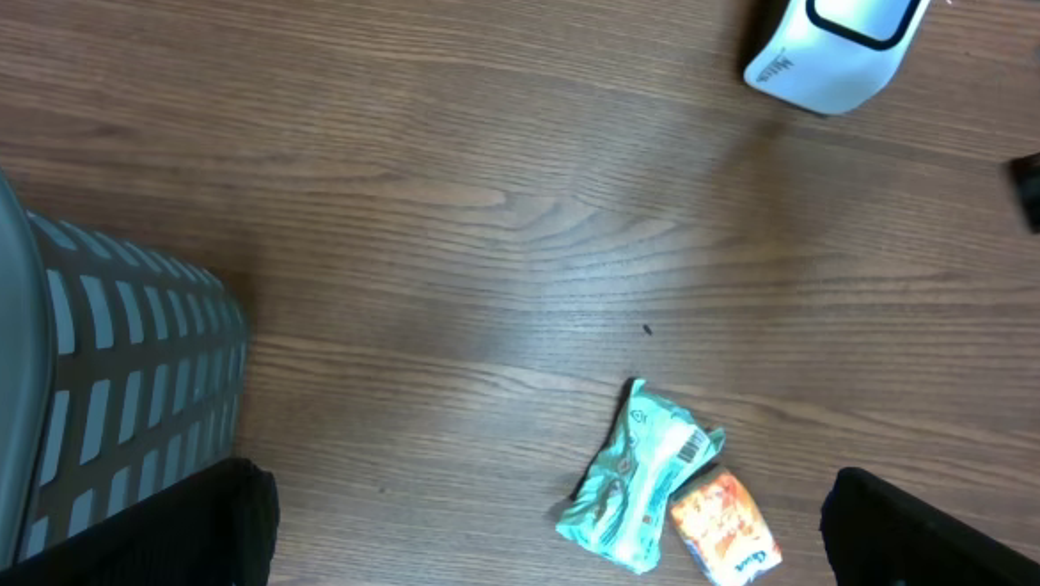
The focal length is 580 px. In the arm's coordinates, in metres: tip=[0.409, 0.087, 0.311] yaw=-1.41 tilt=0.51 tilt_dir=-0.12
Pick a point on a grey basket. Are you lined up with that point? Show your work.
Grey basket: pixel (125, 414)
Going straight down, the gripper lands at: (476, 350)
Offset right in the picture: about -0.132 m
Offset up in the picture: about -0.009 m
Picture right, in the arm's axes = (cos(yaw), sin(yaw)) = (cos(-1.41), sin(-1.41)) = (0.160, -0.987)
Picture up, in the arm's axes = (-sin(yaw), cos(yaw)) = (0.987, 0.160)
Move = offset right * picture right + offset up * picture up = -0.132 * (0.160, -0.987) + (-0.009) * (0.987, 0.160) = (-0.030, 0.129) m
New position = tip + move = (0.409, 0.087) + (-0.030, 0.129) = (0.379, 0.216) m
Length of the move = sqrt((-0.030)^2 + 0.129^2) = 0.132 m
Lined up (within 0.02 m)? 0.132 >= 0.02, so no
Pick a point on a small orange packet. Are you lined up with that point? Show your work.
Small orange packet: pixel (716, 517)
Going straight down, the gripper lands at: (476, 350)
Offset right in the picture: about 0.167 m
Offset up in the picture: about -0.116 m
Picture right, in the arm's axes = (cos(yaw), sin(yaw)) = (cos(-1.41), sin(-1.41)) = (0.160, -0.987)
Picture up, in the arm's axes = (-sin(yaw), cos(yaw)) = (0.987, 0.160)
Move = offset right * picture right + offset up * picture up = 0.167 * (0.160, -0.987) + (-0.116) * (0.987, 0.160) = (-0.088, -0.183) m
New position = tip + move = (0.409, 0.087) + (-0.088, -0.183) = (0.321, -0.096) m
Length of the move = sqrt((-0.088)^2 + (-0.183)^2) = 0.203 m
Lined up (within 0.02 m)? 0.203 >= 0.02, so no
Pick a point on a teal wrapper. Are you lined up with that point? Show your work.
Teal wrapper: pixel (661, 446)
Going straight down, the gripper lands at: (476, 350)
Offset right in the picture: about 0.125 m
Offset up in the picture: about -0.065 m
Picture right, in the arm's axes = (cos(yaw), sin(yaw)) = (cos(-1.41), sin(-1.41)) = (0.160, -0.987)
Picture up, in the arm's axes = (-sin(yaw), cos(yaw)) = (0.987, 0.160)
Move = offset right * picture right + offset up * picture up = 0.125 * (0.160, -0.987) + (-0.065) * (0.987, 0.160) = (-0.044, -0.134) m
New position = tip + move = (0.409, 0.087) + (-0.044, -0.134) = (0.365, -0.047) m
Length of the move = sqrt((-0.044)^2 + (-0.134)^2) = 0.141 m
Lined up (within 0.02 m)? 0.141 >= 0.02, so no
